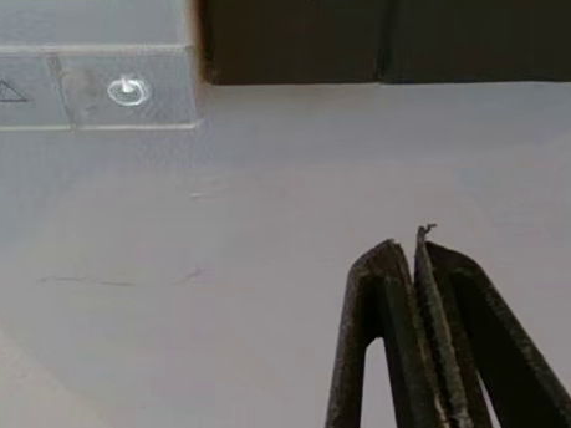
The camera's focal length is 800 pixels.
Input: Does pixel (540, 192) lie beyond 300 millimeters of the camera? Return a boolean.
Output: False
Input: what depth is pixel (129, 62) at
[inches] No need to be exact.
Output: 5
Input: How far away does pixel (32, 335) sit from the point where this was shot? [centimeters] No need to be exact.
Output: 20
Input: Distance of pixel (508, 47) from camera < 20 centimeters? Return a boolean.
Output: True
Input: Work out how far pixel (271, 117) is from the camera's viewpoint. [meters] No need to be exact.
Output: 0.16
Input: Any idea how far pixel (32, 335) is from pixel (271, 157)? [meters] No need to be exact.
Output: 0.08
